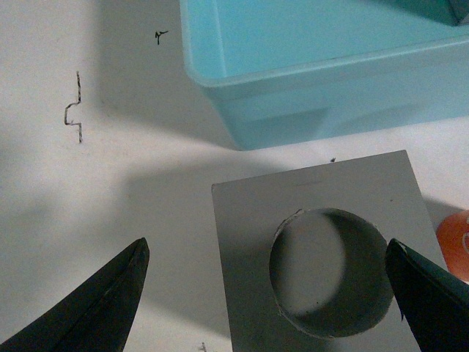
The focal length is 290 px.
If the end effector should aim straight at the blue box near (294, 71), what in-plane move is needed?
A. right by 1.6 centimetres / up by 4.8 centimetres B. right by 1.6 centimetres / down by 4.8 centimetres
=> A
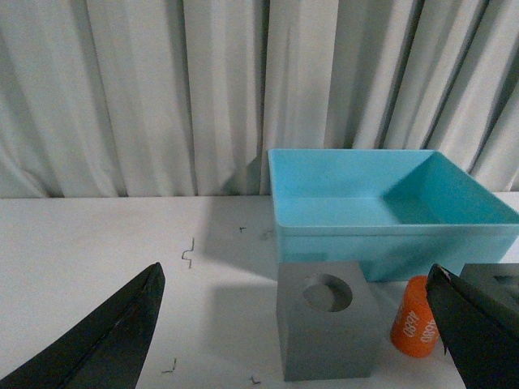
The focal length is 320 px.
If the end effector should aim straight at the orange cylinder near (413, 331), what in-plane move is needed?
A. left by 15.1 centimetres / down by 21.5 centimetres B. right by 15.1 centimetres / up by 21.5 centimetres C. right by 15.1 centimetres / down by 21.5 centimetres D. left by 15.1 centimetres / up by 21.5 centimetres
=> C
